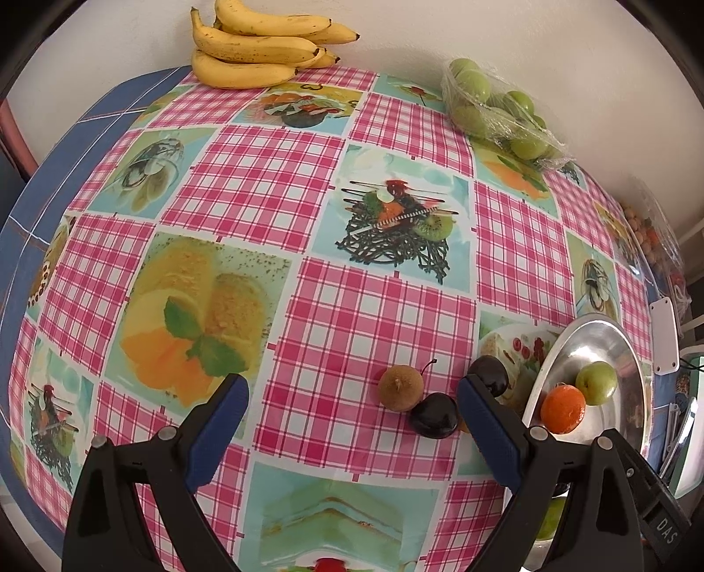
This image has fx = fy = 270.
> depth from camera for the small brown round fruit at pixel column 401, row 382
Give it in cm. Roughly is fine.
About 13cm.
> Is the small brown round fruit at pixel column 401, row 382's width bigger than 4cm? Write 1 for yes and 0 for no.
0
> What's the 3D distance the chequered cloth at pixel column 524, row 271 to the dark cherry at pixel column 434, row 418 in cm? Roughly is fine.
About 15cm.
